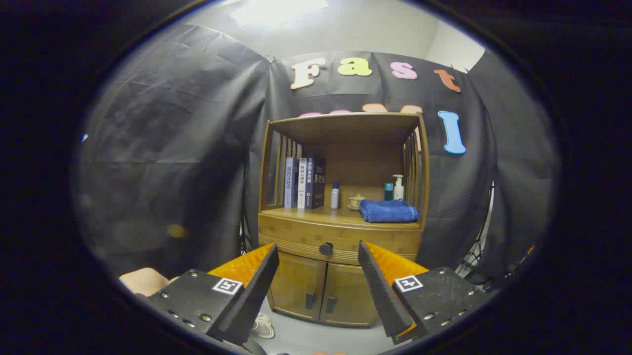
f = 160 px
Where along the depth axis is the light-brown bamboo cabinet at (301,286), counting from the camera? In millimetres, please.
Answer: Estimated at 475 millimetres.
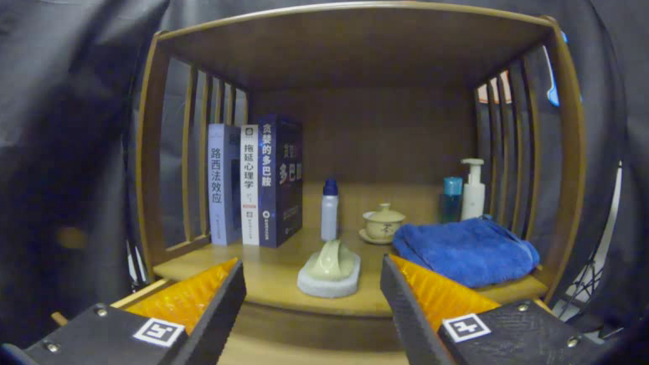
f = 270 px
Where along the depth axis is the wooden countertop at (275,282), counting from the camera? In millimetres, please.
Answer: Estimated at 341 millimetres.
